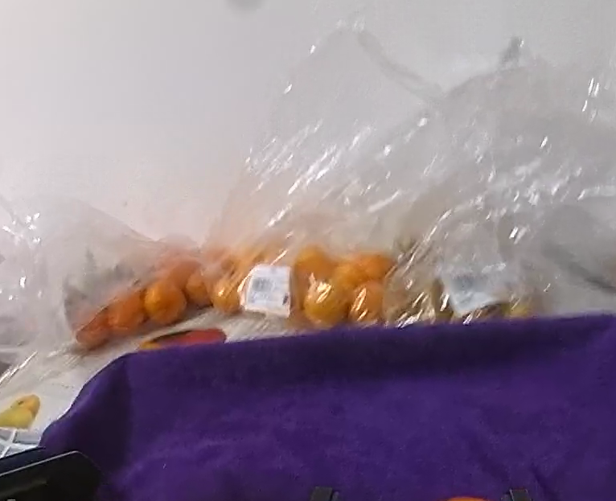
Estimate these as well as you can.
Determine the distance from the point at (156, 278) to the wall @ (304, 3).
About 27.8cm.
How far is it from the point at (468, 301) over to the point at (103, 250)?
About 29.2cm.
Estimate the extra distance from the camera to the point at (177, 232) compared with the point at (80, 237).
About 13.9cm.
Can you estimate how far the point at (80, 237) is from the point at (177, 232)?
About 14.7cm.
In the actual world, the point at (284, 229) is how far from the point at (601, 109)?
About 26.1cm.
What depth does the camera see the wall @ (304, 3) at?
About 40.2cm.
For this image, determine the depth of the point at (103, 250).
About 39.5cm.
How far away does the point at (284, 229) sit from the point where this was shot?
About 39.8cm.
